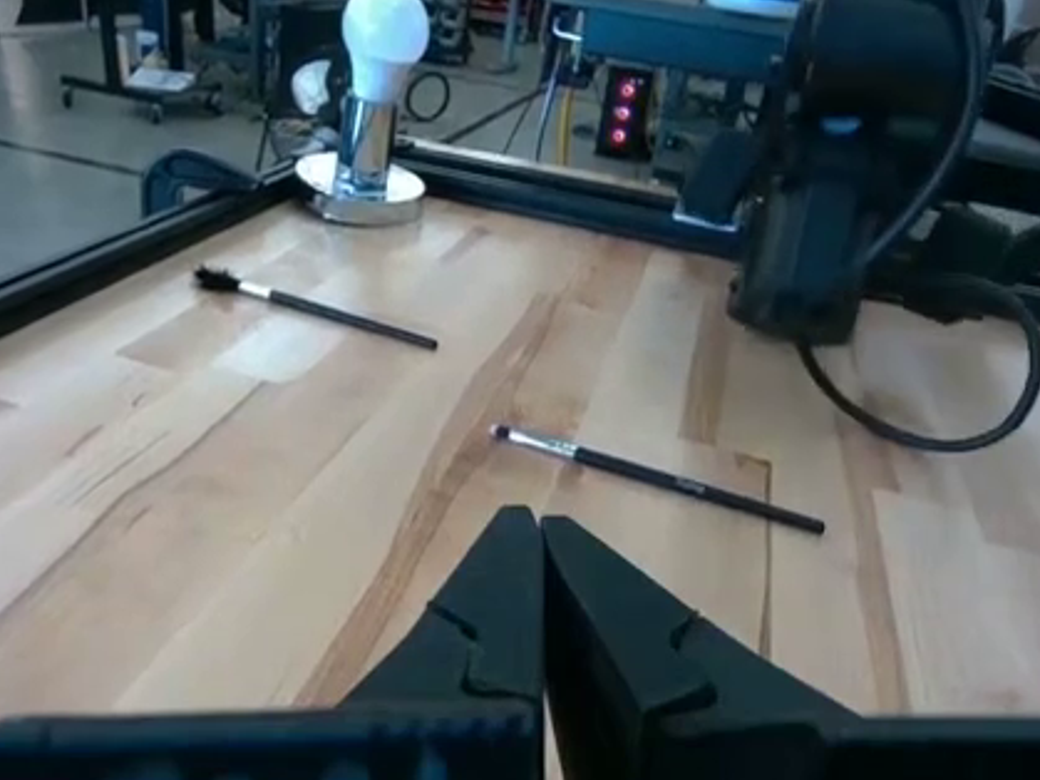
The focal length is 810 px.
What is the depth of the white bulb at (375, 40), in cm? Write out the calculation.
True size ≈ 5.5 cm
Endpoints: (346, 40), (428, 40)
Size in pixels = 428 - 346 = 82 px
Distance from the camera = focal length × true size / size in pixels = 810 × 5.5 / 82 = 54.3 cm
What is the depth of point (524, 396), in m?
0.392
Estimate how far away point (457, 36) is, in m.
4.988
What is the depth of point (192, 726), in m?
0.036
